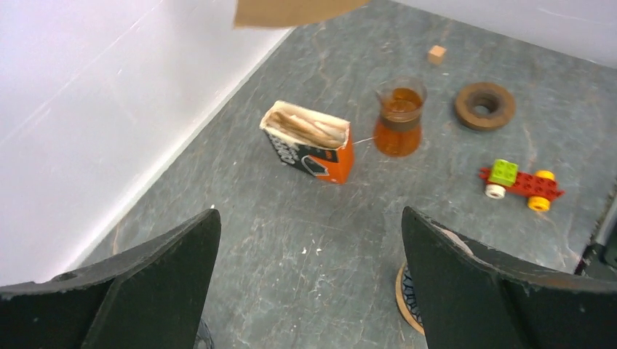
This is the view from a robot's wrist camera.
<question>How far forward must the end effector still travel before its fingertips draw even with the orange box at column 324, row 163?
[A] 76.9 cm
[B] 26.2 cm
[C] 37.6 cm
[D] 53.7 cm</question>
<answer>B</answer>
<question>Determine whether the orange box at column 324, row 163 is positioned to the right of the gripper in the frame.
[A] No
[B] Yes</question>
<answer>B</answer>
